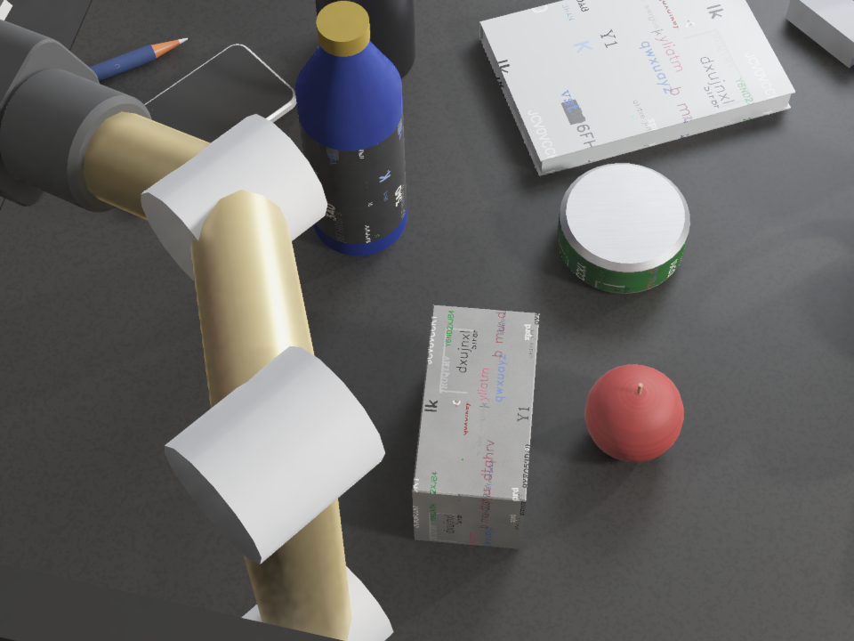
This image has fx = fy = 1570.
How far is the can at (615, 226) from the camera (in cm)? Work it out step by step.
Real size ≈ 8.4 cm
Opposite edges: (558, 217), (687, 239)
Size in the image = √((687 − 558)² + (239 − 217)²) = 131 px
Distance = focal length × real size / size in the image = 1570 × 8.4 / 131 = 100.7 cm
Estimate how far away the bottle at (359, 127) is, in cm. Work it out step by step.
Real size ≈ 6.3 cm
Opposite edges: (300, 130), (403, 126)
Size in the image = √((403 − 300)² + (130 − 126)²) = 103 px
Distance = focal length × real size / size in the image = 1570 × 6.3 / 103 = 96.0 cm
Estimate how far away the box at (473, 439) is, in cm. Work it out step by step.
Real size ≈ 14.0 cm
Opposite edges: (464, 543), (485, 309)
Size in the image = √((485 − 464)² + (543 − 309)²) = 235 px
Distance = focal length × real size / size in the image = 1570 × 14.0 / 235 = 93.5 cm
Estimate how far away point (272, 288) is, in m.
0.613
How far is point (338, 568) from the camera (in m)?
0.658
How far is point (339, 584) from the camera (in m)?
0.672
